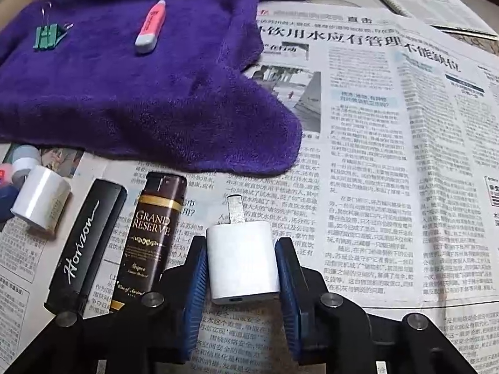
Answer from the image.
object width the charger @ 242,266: 24 millimetres
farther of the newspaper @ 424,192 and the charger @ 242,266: The newspaper
